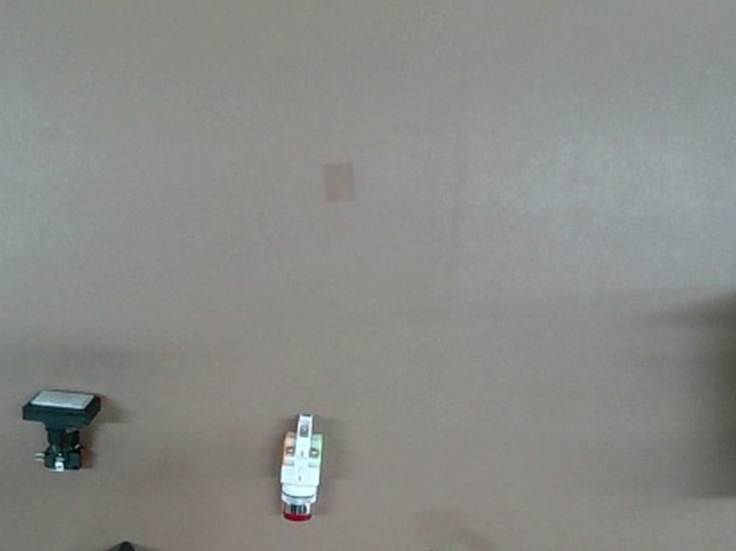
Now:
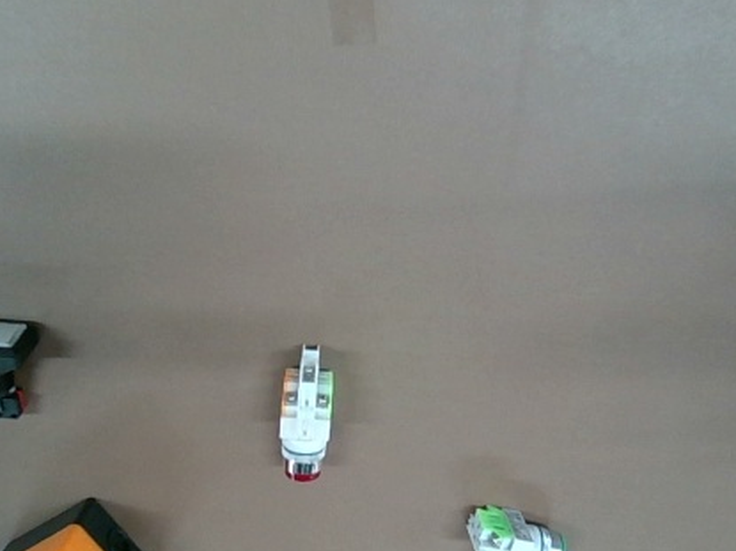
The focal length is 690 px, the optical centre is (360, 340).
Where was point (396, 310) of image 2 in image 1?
[370, 388]
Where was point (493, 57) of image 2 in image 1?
[434, 209]
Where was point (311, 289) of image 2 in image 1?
[306, 371]
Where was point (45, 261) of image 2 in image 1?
[112, 348]
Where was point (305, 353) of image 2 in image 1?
[302, 418]
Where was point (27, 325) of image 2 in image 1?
[94, 395]
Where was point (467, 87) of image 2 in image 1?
[417, 229]
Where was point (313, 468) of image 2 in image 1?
[305, 510]
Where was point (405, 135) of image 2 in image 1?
[374, 261]
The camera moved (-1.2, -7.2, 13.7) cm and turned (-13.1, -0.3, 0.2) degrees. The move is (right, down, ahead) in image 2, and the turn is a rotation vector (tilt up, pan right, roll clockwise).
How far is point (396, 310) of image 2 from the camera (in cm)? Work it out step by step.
Match in image 1: (370, 388)
Lens distortion: small
Corrected for the turn = (370, 388) rotated by (13.1, 0.3, -0.2) degrees = (374, 229)
Parallax in y = 229 - 310 = -81 px
Pixels from centre = 229 - 340 = -111 px
Depth = (focal length * move down - pixels from centre * move ahead) / parallax = (690 * (-7.2) - (-111) * 13.7) / (-81) = (-4968 - (-1520.7)) / (-81) = -3447.3 / (-81) = 42.6 cm
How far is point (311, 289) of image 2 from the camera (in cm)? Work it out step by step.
Match in image 1: (306, 371)
Lens distortion: small
Corrected for the turn = (306, 371) rotated by (13.1, 0.3, -0.2) degrees = (309, 212)
Parallax in y = 212 - 289 = -77 px
Pixels from centre = 212 - 340 = -128 px
Depth = (focal length * move down - pixels from centre * move ahead) / parallax = (690 * (-7.2) - (-128) * 13.7) / (-77) = (-4968 - (-1753.6)) / (-77) = -3214.4 / (-77) = 41.7 cm
